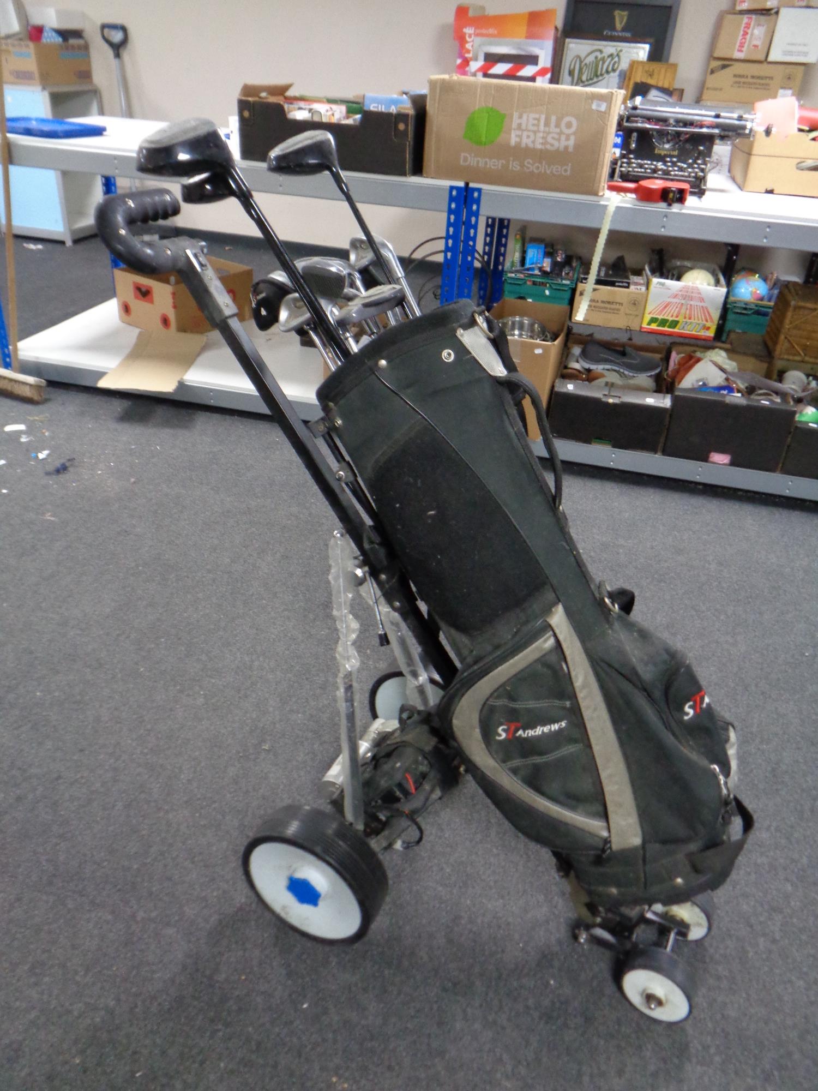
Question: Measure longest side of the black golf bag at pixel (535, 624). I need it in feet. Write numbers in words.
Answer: three feet

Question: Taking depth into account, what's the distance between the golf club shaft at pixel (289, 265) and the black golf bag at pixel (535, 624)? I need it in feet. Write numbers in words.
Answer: two feet

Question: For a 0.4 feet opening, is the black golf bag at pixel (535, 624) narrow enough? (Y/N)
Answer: N

